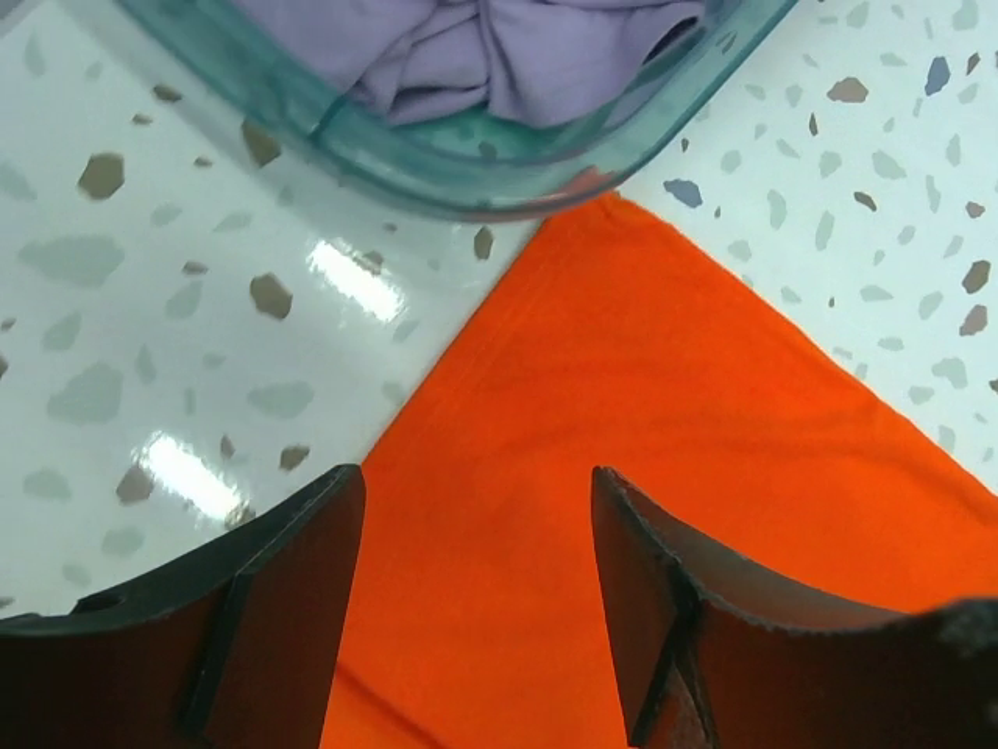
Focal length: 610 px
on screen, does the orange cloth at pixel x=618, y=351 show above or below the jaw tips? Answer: above
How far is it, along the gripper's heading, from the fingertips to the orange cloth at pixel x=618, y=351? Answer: 10.7 cm
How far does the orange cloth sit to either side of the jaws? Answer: right: 5.7 cm
